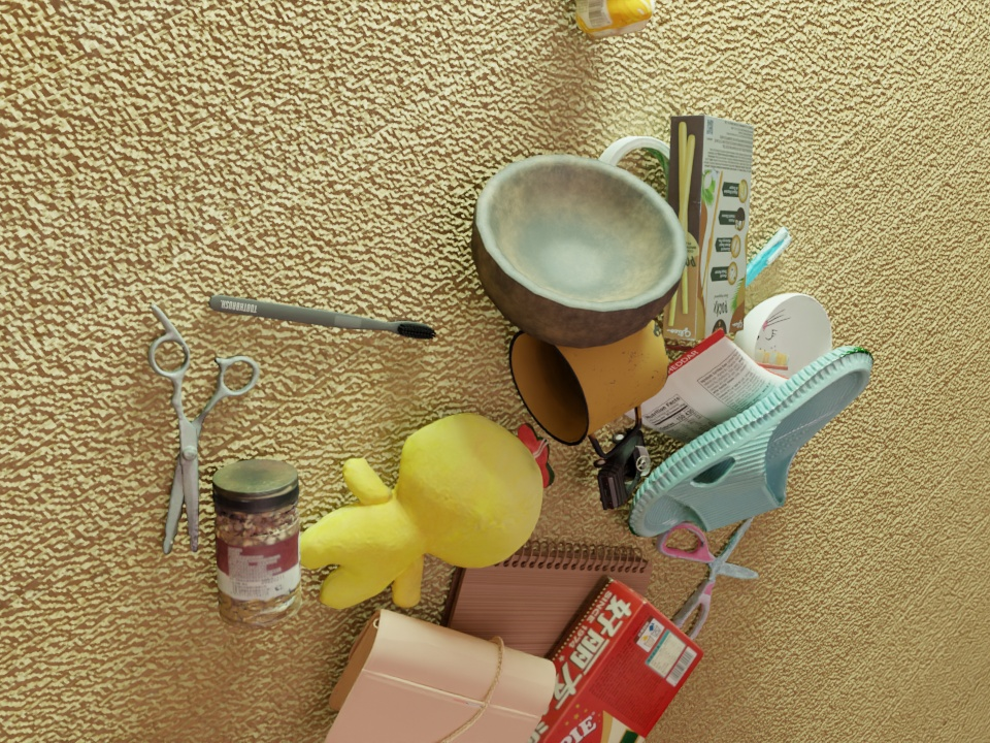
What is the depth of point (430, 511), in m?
0.681
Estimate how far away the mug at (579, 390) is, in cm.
77.7
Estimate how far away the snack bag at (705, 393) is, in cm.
87.4
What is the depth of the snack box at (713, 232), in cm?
83.5
